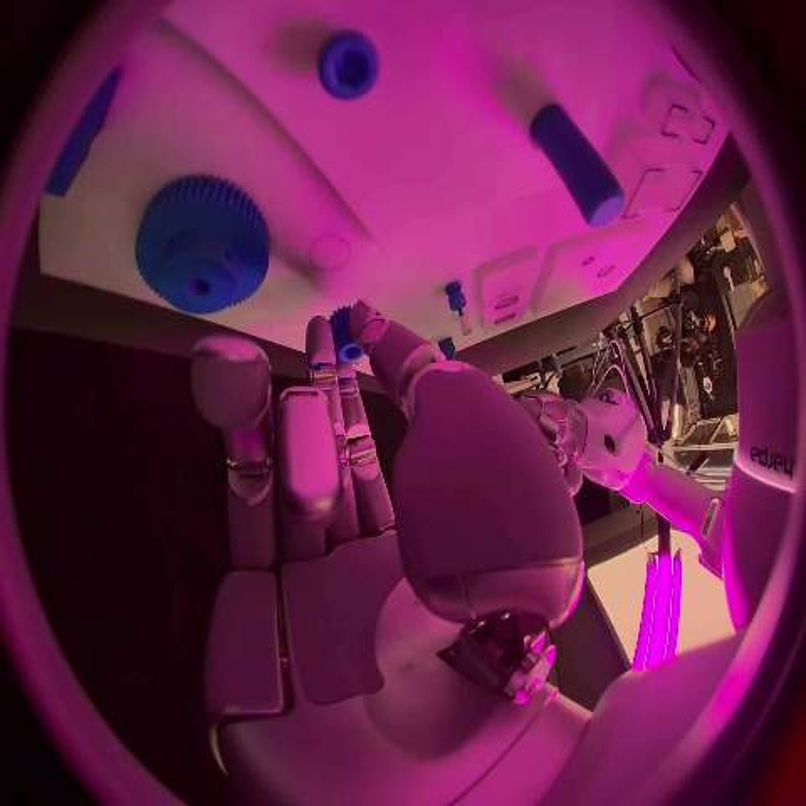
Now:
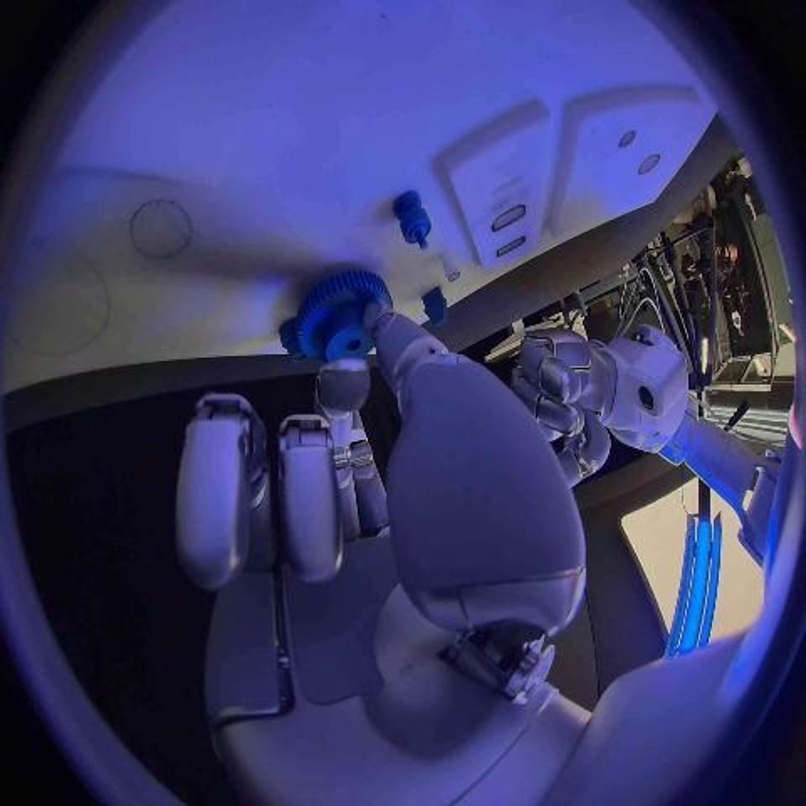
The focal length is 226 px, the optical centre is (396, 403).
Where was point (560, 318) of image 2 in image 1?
[536, 377]
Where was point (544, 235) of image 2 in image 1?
[528, 313]
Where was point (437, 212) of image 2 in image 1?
[469, 295]
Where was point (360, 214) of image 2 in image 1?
[428, 286]
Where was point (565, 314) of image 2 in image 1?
[541, 375]
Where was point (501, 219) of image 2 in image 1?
[502, 303]
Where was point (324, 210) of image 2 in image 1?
[413, 280]
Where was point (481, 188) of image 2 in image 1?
[495, 286]
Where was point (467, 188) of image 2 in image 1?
[488, 286]
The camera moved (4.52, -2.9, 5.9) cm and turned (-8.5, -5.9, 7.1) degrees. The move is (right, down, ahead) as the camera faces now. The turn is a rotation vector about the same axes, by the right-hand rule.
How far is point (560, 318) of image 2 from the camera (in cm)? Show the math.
Same point in image 1: (536, 377)
Lens distortion: too large to triangulate
Estimated depth ≈ 123.6 cm
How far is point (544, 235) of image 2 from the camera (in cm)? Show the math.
Same point in image 1: (528, 313)
Lens distortion: too large to triangulate
Estimated depth ≈ 14.6 cm
